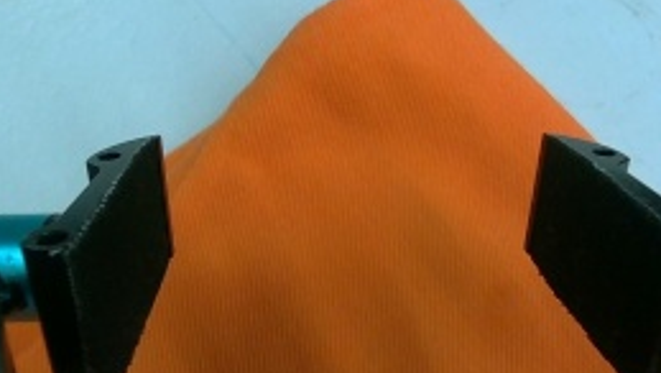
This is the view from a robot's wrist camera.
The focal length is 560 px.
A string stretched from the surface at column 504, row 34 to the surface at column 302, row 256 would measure 0.10 m.
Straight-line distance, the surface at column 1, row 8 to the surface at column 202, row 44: 0.07 m.
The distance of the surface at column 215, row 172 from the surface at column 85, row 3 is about 0.10 m.
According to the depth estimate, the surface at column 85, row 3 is 0.19 m from the camera.
